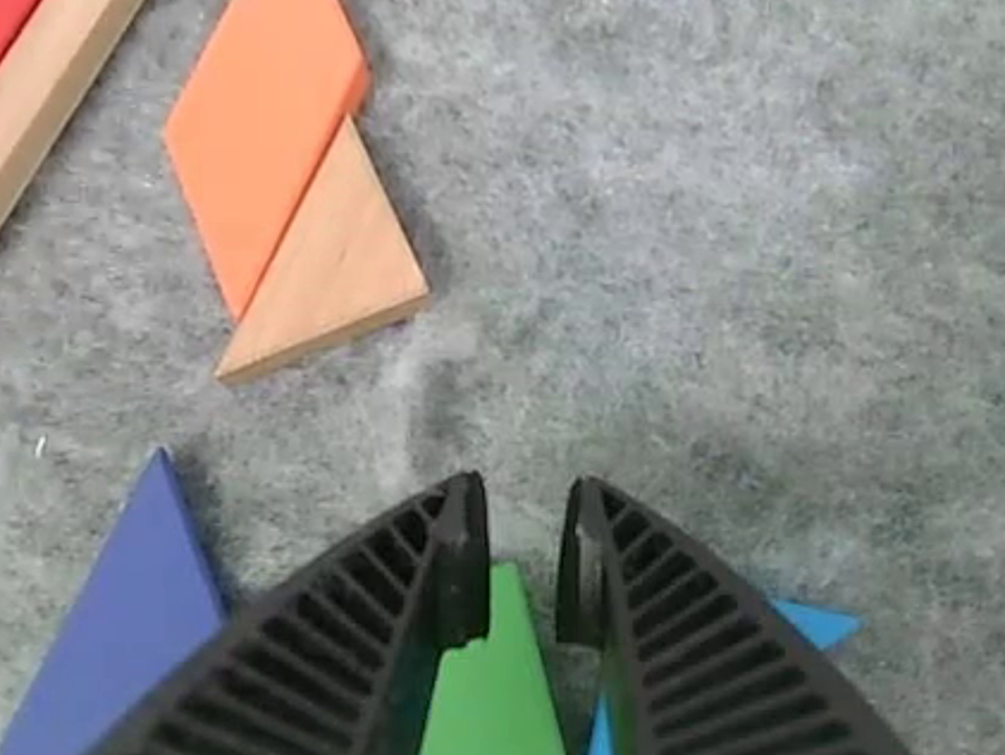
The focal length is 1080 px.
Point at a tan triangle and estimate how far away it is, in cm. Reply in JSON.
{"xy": [335, 275], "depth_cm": 17.6}
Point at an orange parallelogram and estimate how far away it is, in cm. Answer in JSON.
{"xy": [266, 99], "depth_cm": 18.4}
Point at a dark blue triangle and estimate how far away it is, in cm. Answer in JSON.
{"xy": [120, 636], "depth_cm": 15.8}
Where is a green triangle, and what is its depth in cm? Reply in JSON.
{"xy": [488, 732], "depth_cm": 15.8}
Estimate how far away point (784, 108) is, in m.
0.195
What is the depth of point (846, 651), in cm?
16.9
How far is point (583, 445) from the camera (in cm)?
17.7
